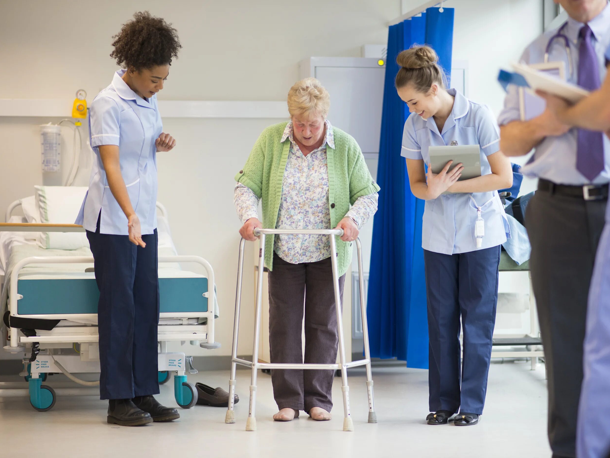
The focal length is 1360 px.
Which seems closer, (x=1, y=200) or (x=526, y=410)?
(x=526, y=410)

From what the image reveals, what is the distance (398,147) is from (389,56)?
647 millimetres

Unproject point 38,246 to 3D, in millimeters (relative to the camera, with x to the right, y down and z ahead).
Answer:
(-1556, 103, 7942)

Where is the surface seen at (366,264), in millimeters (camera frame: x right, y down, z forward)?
(404, 229, 8907)

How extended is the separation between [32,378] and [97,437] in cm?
86

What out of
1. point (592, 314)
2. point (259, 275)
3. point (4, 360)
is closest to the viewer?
point (592, 314)

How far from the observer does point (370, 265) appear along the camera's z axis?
27.5ft

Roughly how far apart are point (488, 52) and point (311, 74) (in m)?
1.57

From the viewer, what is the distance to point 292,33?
9195mm

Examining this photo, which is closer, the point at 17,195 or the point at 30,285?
the point at 30,285

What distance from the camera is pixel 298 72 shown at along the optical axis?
9258mm

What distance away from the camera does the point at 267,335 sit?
8460 millimetres

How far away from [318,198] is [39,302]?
131 cm

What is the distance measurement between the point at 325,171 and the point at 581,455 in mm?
3382

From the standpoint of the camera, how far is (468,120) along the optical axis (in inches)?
228

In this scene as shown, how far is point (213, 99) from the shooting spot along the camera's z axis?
908cm

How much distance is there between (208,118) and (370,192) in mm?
3118

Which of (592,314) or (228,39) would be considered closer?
(592,314)

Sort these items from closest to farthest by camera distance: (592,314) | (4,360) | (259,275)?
(592,314), (259,275), (4,360)

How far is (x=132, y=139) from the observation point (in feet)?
18.7

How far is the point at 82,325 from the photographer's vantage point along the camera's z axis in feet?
20.1

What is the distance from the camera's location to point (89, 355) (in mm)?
6189

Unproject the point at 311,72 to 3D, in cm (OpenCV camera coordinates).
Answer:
(4, -100, 870)
